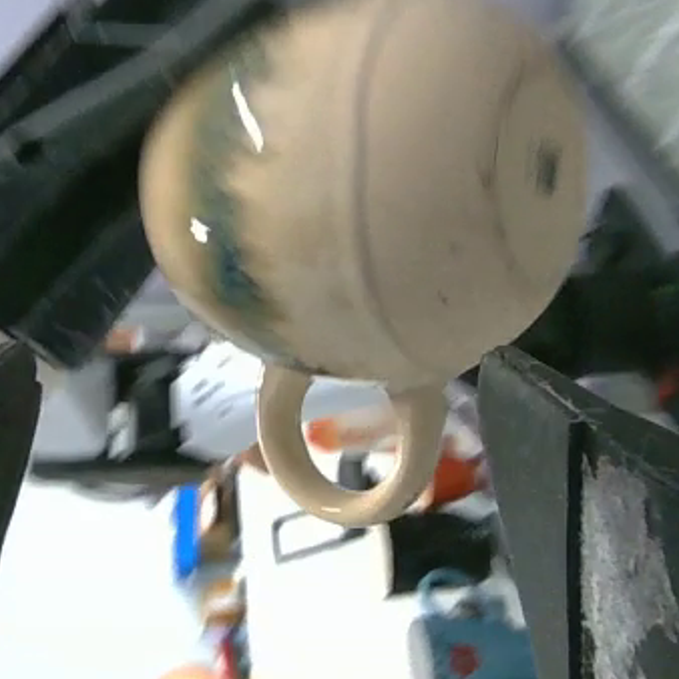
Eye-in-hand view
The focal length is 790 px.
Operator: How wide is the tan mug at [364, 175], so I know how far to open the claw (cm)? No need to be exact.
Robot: Just about 9 cm.
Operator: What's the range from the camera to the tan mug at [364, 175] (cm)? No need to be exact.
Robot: 15 cm or so.
